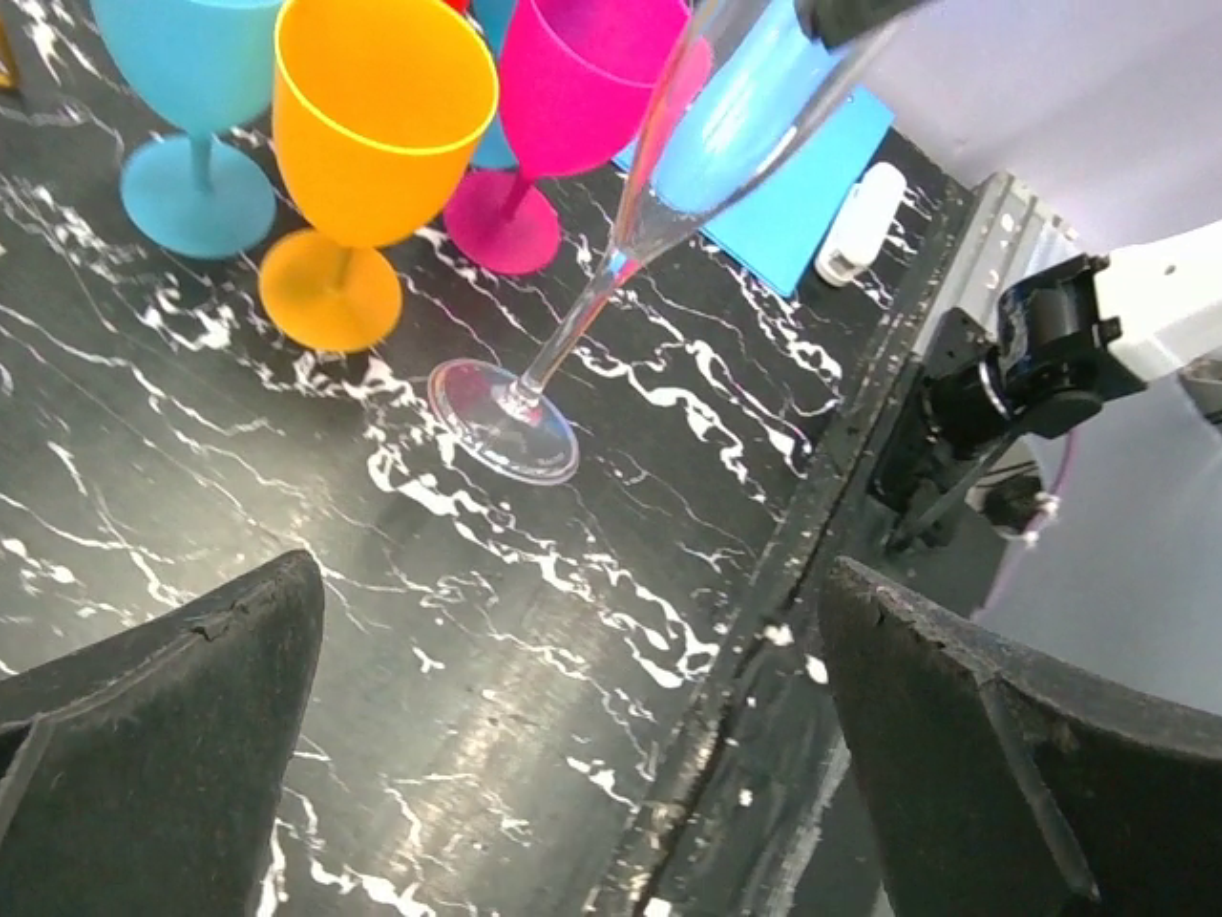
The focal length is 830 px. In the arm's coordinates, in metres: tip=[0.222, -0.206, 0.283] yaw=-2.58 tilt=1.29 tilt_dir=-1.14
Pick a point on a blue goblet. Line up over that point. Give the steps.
Blue goblet: pixel (188, 46)
Spot straight below the gripper: (331, 705)
Gap right in the image ≈ -0.098 m
Gap up in the image ≈ 0.216 m
Image right, in the arm's axes = (cos(yaw), sin(yaw)) = (cos(-2.58), sin(-2.58)) = (-0.846, -0.533)
Image up, in the arm's axes = (-sin(yaw), cos(yaw)) = (0.533, -0.846)
Move = gap right * image right + gap up * image up = -0.098 * (-0.846, -0.533) + 0.216 * (0.533, -0.846) = (0.198, -0.131) m
Target = tip + move = (0.222, -0.206) + (0.198, -0.131) = (0.420, -0.337) m
Distance to move = sqrt(0.198^2 + (-0.131)^2) = 0.237 m
Lined up already (within 0.02 m)? 0.237 >= 0.02, so no
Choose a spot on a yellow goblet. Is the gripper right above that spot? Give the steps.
Yellow goblet: pixel (384, 65)
Spot straight below the gripper: (331, 705)
Gap right in the image ≈ -0.026 m (measured parallel to the ground, though from here the point appears right of the landing spot)
Gap up in the image ≈ 0.247 m
Image right, in the arm's axes = (cos(yaw), sin(yaw)) = (cos(-2.58), sin(-2.58)) = (-0.846, -0.533)
Image up, in the arm's axes = (-sin(yaw), cos(yaw)) = (0.533, -0.846)
Move = gap right * image right + gap up * image up = -0.026 * (-0.846, -0.533) + 0.247 * (0.533, -0.846) = (0.154, -0.195) m
Target = tip + move = (0.222, -0.206) + (0.154, -0.195) = (0.376, -0.401) m
Distance to move = sqrt(0.154^2 + (-0.195)^2) = 0.248 m
Lined up (within 0.02 m)? 0.248 >= 0.02, so no
